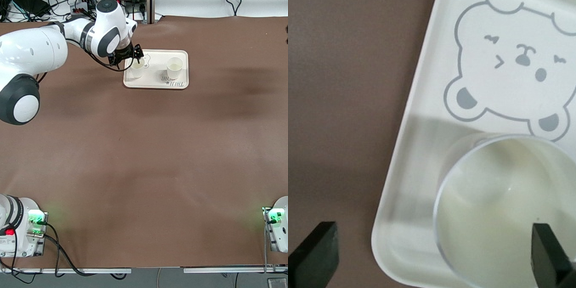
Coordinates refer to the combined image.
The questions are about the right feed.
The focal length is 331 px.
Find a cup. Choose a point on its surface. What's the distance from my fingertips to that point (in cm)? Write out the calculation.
Where the fingertips would meet: at (434, 241), depth ≈ 16.4 cm
Cup: at (512, 216), depth ≈ 22.3 cm
Forward = object depth − fingertip depth = 22.3 − 16.4 = 5.9 cm
Right of the fingertips ≈ 4.9 cm
Down from the fingertips ≈ 0.5 cm
Total distance = √(forward² + right² + down²) = √(5.9² + 4.9² + 0.5²) = 7.7 cm
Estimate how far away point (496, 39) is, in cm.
22.4
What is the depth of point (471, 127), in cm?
22.6
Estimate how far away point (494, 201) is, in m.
0.229
